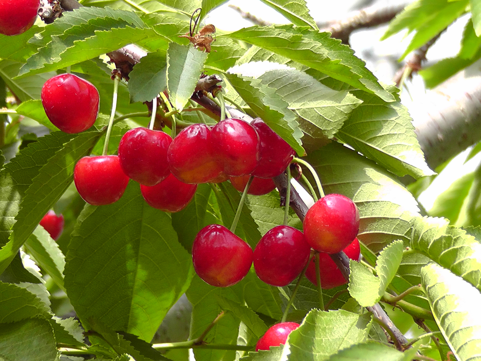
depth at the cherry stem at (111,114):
27.0 centimeters.
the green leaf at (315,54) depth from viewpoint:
23.7 centimeters.
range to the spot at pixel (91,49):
22.6 centimeters.
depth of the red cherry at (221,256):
24.6 centimeters.
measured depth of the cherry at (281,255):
24.3 centimeters.
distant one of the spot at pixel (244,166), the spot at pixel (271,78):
The spot at pixel (271,78).
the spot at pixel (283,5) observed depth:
27.6 centimeters.
